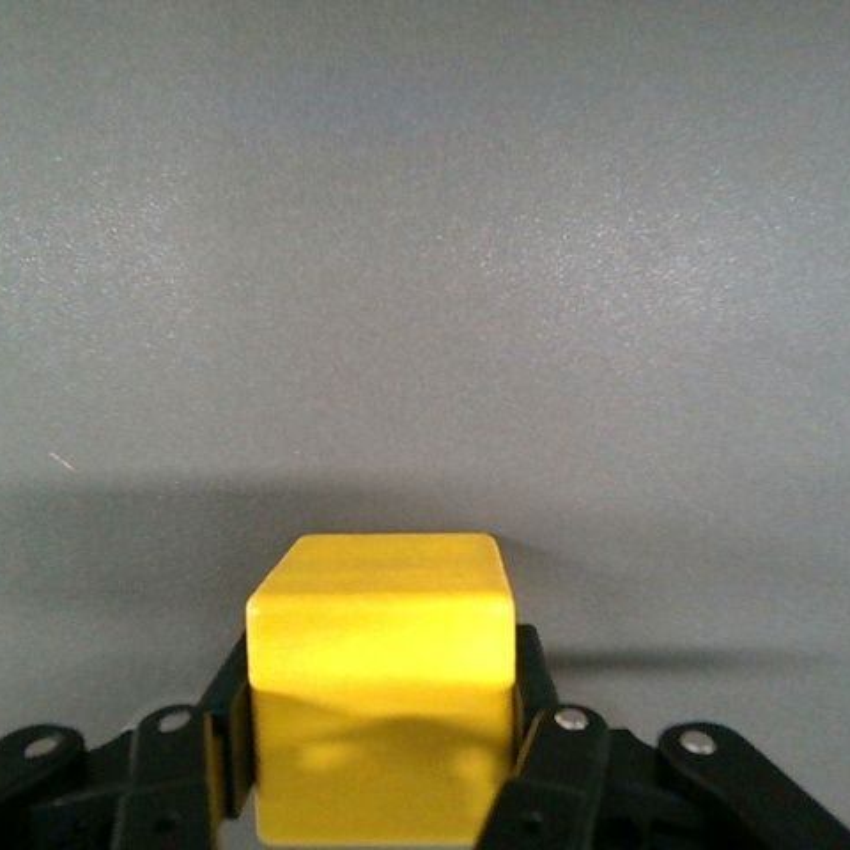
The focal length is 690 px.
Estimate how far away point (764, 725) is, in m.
0.173
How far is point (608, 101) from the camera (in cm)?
16.3
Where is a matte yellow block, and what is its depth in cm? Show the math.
Pixel: (378, 633)
Opposite edges: (252, 689), (510, 689)
Apparent size = 510 - 252 = 258 px
Real size ~ 4.8 cm
Distance from the camera = focal length * real size / apparent size = 690 * 4.8 / 258 = 12.8 cm
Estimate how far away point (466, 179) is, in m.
0.165
